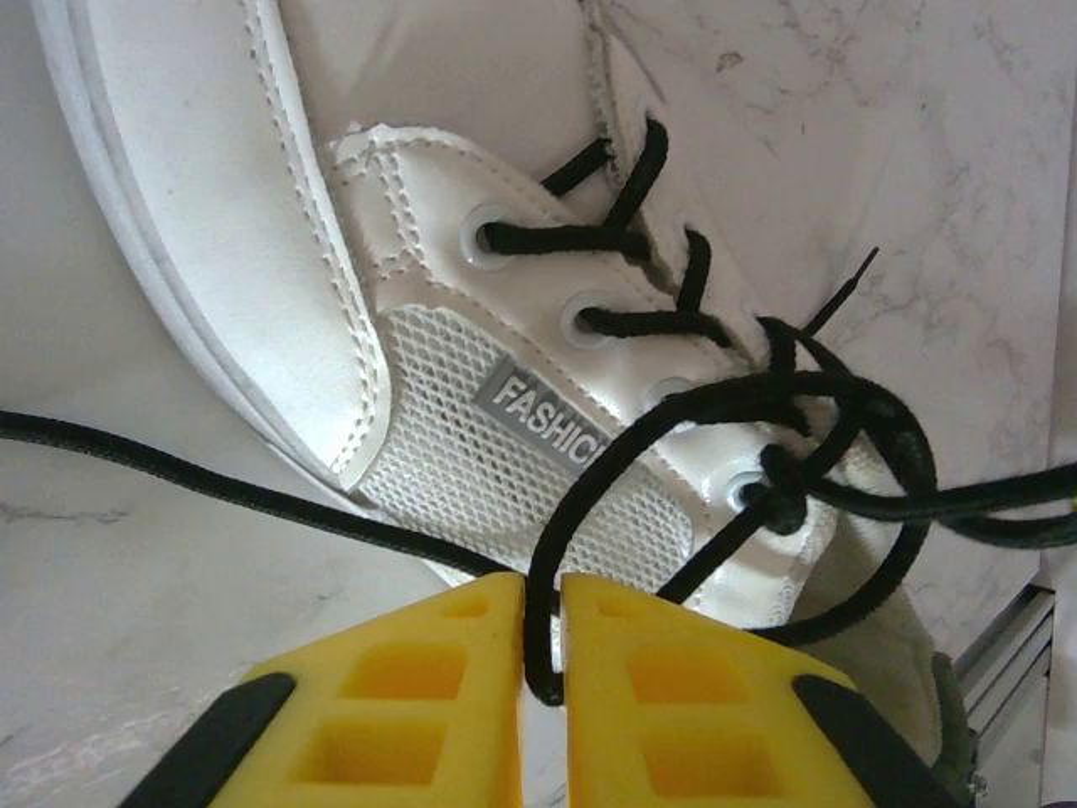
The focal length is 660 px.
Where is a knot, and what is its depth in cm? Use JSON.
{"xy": [786, 492], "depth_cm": 9.9}
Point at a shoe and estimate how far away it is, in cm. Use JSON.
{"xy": [416, 226], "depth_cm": 9.0}
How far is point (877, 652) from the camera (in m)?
0.144
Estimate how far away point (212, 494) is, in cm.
11.9
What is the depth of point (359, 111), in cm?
8.5
